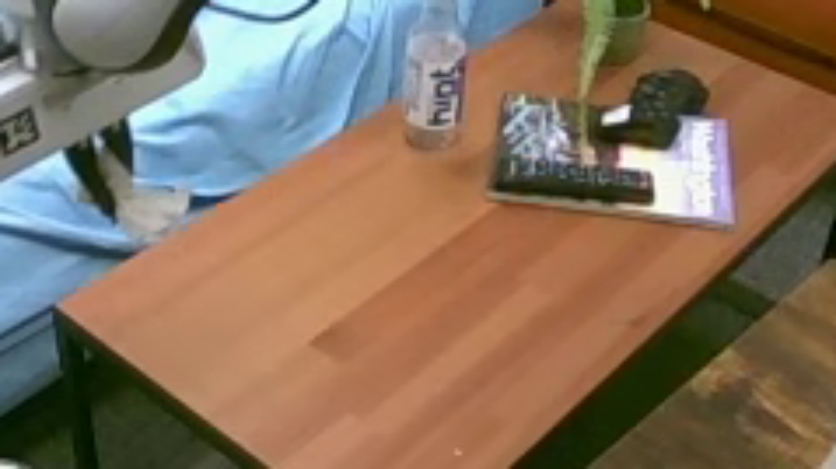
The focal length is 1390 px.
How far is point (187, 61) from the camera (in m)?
1.100
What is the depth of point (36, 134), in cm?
104.4
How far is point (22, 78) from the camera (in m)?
1.014
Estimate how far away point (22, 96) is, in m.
1.019
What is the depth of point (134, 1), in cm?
85.4
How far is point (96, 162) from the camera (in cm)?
110.1
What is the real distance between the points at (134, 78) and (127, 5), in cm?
22.6
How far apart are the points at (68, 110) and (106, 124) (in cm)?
4.6
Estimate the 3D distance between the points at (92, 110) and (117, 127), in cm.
3.8
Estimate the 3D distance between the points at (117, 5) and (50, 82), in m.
0.194
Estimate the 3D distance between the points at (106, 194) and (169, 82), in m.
0.107
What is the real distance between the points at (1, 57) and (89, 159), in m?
0.124
